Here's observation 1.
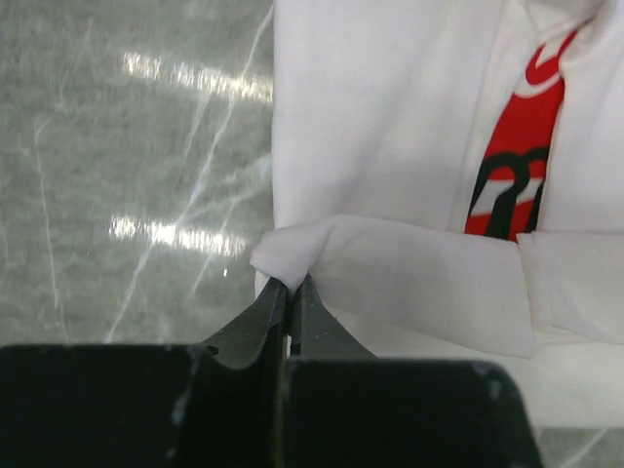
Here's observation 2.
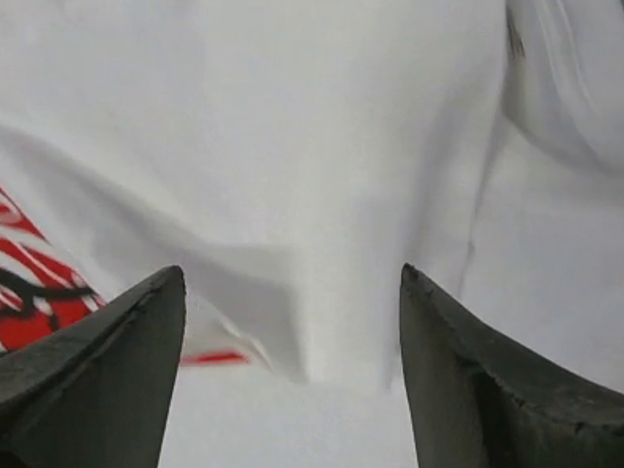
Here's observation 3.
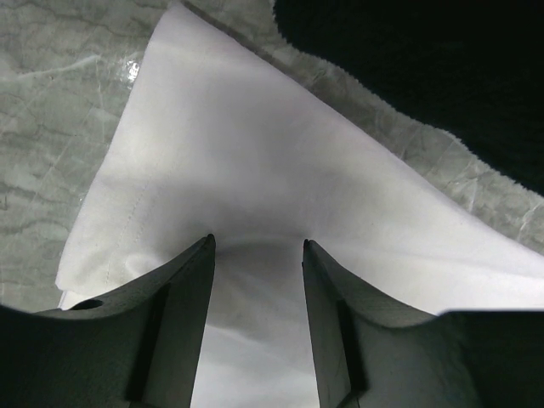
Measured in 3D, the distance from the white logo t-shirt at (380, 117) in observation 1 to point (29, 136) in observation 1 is 17.1 centimetres.
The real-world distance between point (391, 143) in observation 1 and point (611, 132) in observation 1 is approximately 11.1 centimetres.
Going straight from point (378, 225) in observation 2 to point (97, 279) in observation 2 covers 12.5 centimetres.
